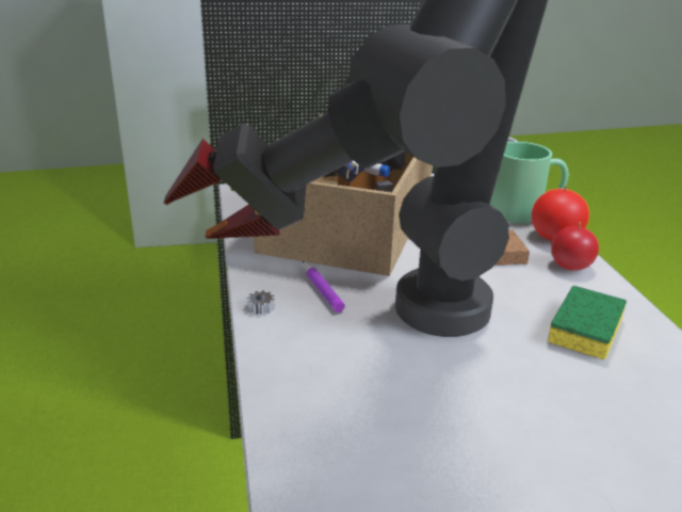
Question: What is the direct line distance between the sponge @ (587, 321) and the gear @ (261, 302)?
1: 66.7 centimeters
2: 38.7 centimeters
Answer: 2

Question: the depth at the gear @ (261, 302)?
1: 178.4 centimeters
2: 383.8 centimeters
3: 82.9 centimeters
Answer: 3

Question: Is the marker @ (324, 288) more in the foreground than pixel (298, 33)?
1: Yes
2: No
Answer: 1

